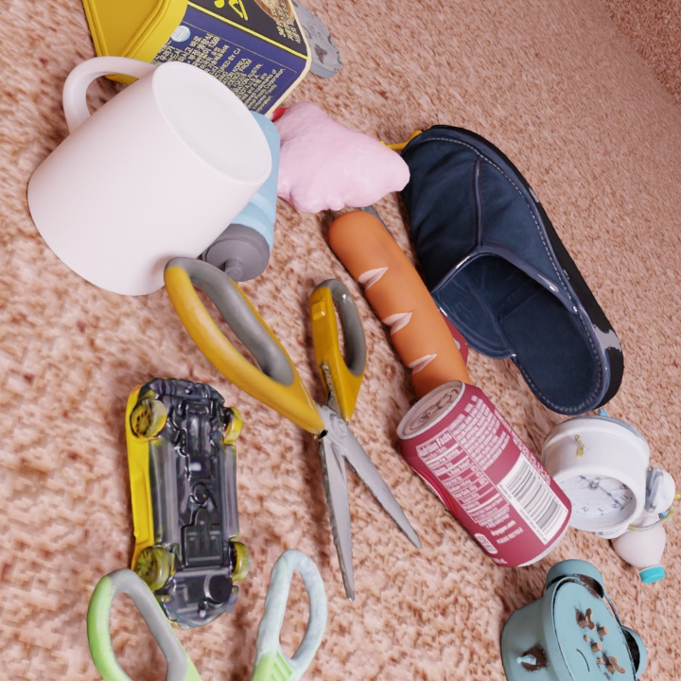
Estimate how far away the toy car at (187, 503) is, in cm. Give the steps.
Edges: (183, 379), (193, 628)
Actual size across the line of sight ~ 10.5 cm
Size in the image = sqrt((193 - 183)**2 + (628 - 379)**2) = 249 px
Focal length ~ 870 px
Depth = focal length * actual size / size in the image = 870 * 10.5 / 249 = 36.7 cm
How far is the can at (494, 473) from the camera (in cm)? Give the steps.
Edges: (420, 398), (550, 553)
Actual size across the line of sight ~ 12.6 cm
Size in the image = sqrt((550 - 420)**2 + (553 - 398)**2) = 202 px
Depth = focal length * actual size / size in the image = 870 * 12.6 / 202 = 54.3 cm
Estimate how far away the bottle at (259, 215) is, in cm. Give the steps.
Edges: (277, 131), (228, 276)
Actual size across the line of sight ~ 8.9 cm
Size in the image = sqrt((277 - 228)**2 + (276 - 131)**2) = 153 px
Depth = focal length * actual size / size in the image = 870 * 8.9 / 153 = 50.6 cm
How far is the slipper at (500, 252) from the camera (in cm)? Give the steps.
Edges: (418, 132), (581, 414)
Actual size across the line of sight ~ 24.7 cm
Size in the image = sqrt((581 - 418)**2 + (414 - 132)**2) = 326 px
Depth = focal length * actual size / size in the image = 870 * 24.7 / 326 = 65.9 cm
